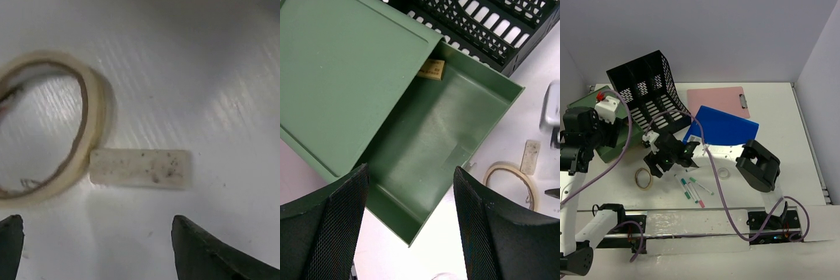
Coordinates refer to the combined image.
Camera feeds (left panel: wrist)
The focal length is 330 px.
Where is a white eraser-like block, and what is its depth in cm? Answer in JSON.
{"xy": [141, 168], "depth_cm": 18.3}
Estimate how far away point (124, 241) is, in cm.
20.1
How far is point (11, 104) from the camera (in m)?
0.212
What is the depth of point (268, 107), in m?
0.175
